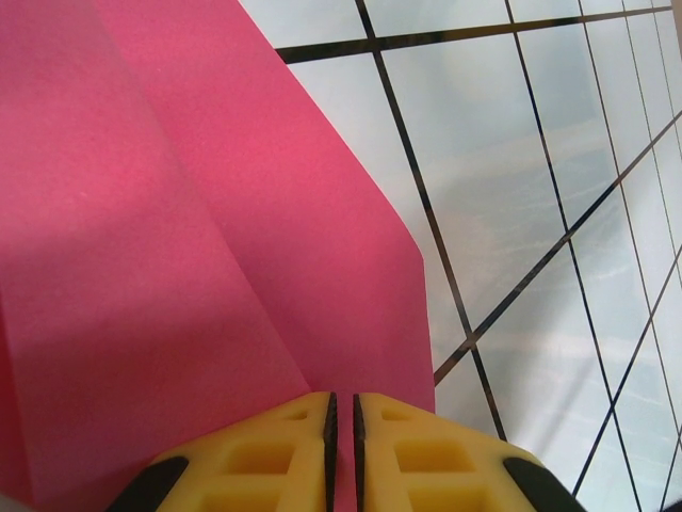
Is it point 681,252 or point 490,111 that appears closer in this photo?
point 490,111

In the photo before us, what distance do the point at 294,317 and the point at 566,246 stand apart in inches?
6.44

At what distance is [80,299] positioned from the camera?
2.71 inches

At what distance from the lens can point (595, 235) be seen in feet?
0.759

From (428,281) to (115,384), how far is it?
0.299 ft

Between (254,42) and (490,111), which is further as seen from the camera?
(490,111)

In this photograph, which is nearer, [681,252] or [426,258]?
[426,258]

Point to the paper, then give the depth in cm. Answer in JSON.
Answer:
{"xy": [191, 235], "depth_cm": 7.9}

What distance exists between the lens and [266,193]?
0.096 metres

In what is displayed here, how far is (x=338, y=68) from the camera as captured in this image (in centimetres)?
11.4

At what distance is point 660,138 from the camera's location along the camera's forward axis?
352 mm

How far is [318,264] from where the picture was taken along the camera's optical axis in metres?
0.103

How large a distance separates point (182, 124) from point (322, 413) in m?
0.063

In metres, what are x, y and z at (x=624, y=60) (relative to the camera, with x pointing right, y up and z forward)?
(0.207, 0.143, 0.301)

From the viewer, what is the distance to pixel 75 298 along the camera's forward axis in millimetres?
69

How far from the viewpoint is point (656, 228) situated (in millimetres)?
319

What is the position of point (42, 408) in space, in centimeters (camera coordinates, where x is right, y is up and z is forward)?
(-4.6, -2.3, 6.5)
